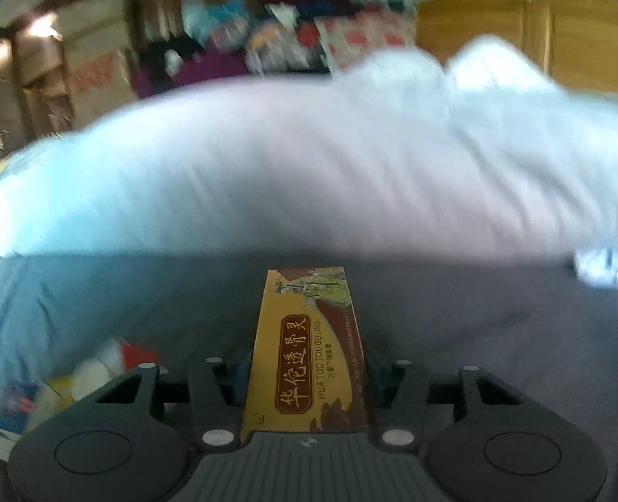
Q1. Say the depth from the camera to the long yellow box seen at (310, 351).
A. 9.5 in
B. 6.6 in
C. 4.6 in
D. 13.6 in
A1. C

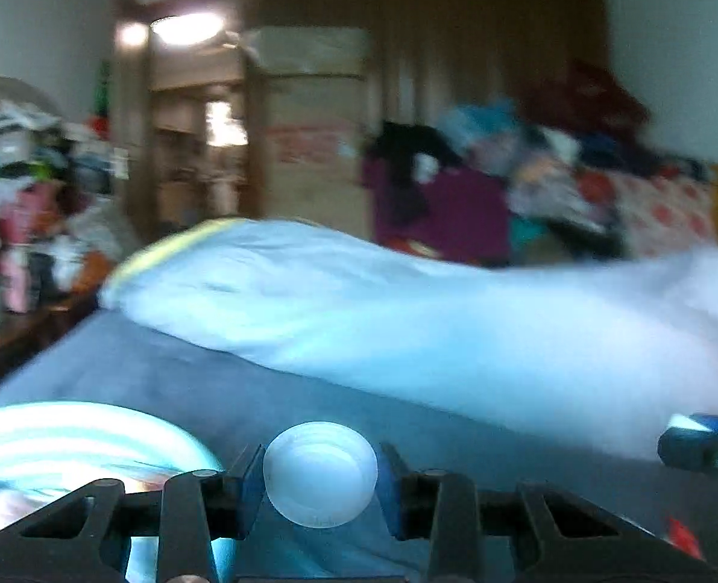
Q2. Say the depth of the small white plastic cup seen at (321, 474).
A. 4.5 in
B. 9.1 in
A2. A

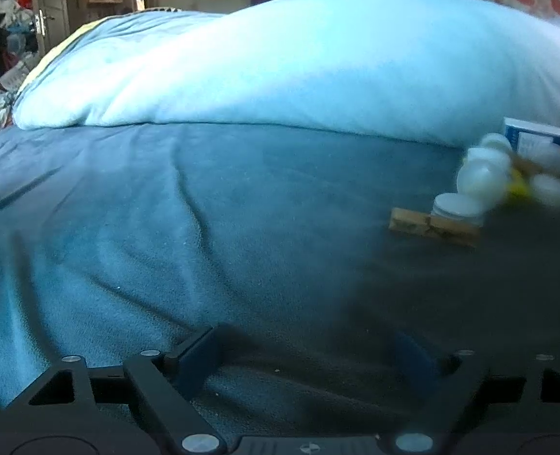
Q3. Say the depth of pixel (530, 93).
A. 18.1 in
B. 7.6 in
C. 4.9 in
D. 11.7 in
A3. D

